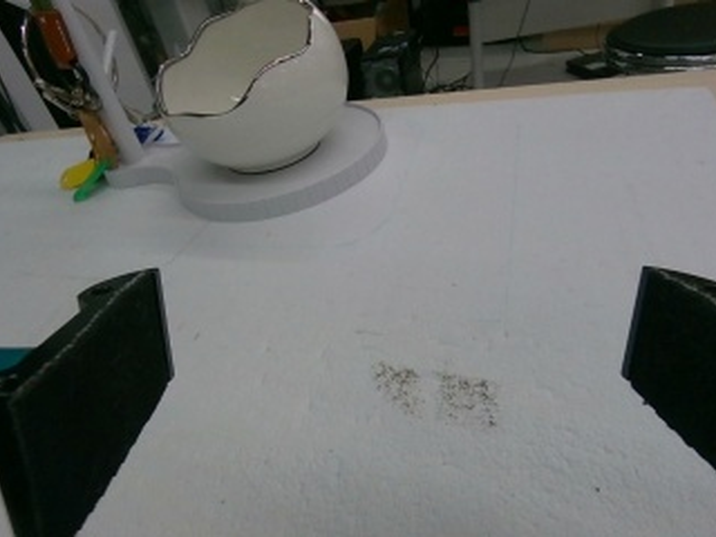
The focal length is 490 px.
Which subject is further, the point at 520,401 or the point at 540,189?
the point at 540,189

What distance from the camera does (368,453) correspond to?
7.03 inches

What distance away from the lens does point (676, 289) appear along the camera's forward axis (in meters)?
0.08

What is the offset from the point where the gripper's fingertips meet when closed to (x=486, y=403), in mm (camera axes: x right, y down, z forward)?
(43, 45, 73)

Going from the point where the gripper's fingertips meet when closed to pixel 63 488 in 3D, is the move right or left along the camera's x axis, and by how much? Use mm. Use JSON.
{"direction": "left", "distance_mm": 43}

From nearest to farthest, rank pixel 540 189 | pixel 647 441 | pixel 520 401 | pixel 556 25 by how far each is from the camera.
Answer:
pixel 647 441 → pixel 520 401 → pixel 540 189 → pixel 556 25

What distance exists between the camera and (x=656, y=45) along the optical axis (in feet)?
3.04

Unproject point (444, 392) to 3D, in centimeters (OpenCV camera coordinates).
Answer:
(3.4, 4.9, 19.3)

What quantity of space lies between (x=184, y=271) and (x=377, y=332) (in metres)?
0.14

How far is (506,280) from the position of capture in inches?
9.26

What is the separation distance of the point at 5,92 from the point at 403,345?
4.791 feet

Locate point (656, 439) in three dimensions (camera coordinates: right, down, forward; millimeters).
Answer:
(99, 57, 163)

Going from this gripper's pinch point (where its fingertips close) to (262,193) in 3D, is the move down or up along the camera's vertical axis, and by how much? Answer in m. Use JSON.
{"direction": "up", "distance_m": 0.056}

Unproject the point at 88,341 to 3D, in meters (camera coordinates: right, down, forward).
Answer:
(-0.037, 0.010, 0.066)

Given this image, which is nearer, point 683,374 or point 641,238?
point 683,374

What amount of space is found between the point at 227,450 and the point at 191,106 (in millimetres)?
264

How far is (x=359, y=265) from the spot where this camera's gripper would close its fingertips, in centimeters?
15.4

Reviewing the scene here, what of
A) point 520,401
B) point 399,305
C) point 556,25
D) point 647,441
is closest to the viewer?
point 647,441

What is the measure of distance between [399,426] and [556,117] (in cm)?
27.5

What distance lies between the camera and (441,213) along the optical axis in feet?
0.95

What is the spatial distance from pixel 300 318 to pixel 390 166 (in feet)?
0.50

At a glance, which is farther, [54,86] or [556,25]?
[556,25]

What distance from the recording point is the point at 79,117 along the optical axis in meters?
0.37

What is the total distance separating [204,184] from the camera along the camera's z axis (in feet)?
1.16

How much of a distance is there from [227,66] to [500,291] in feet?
0.92

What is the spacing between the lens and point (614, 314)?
0.680 feet

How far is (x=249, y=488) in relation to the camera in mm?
176
